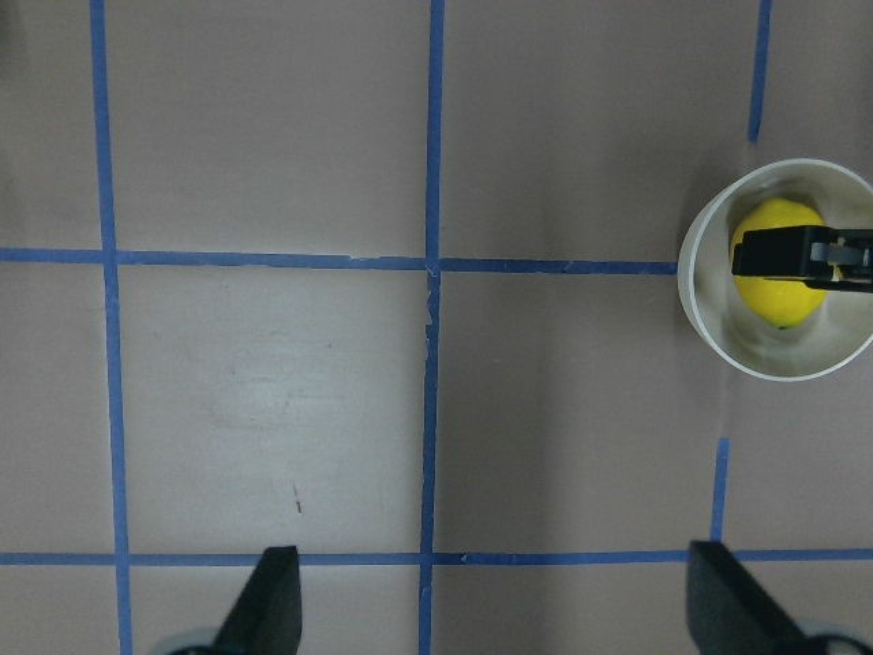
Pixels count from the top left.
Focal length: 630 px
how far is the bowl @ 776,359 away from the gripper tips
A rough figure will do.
0.39 meters

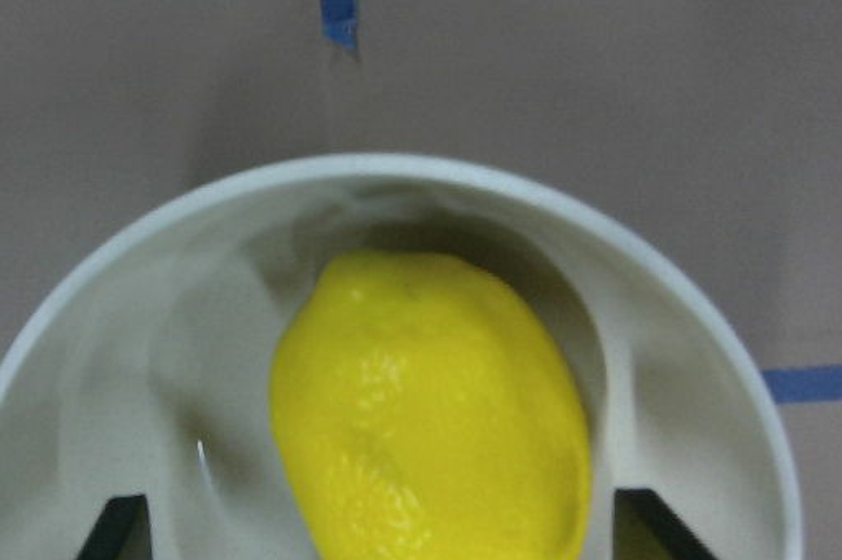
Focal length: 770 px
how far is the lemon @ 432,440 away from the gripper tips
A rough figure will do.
0.02 meters

